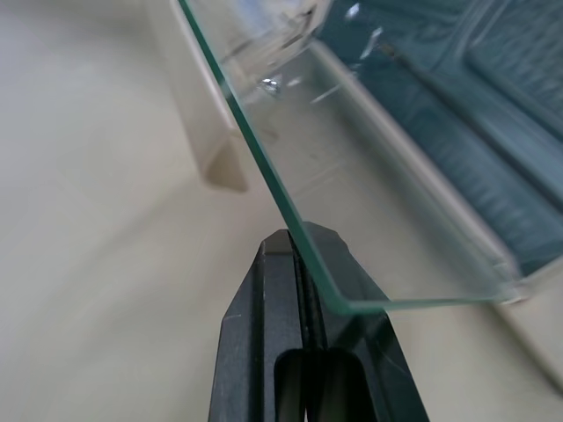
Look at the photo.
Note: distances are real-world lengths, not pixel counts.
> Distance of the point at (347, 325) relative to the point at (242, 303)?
2.0 cm
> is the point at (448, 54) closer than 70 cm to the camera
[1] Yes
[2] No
[1] Yes
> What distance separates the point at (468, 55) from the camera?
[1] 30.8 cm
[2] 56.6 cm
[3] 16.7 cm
[1] 30.8 cm
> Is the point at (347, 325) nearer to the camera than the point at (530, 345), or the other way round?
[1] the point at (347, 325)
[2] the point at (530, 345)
[1] the point at (347, 325)
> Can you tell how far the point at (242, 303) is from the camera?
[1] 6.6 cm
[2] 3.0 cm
[1] 6.6 cm
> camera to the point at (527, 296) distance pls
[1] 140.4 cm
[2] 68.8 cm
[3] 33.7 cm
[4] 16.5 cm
[4] 16.5 cm
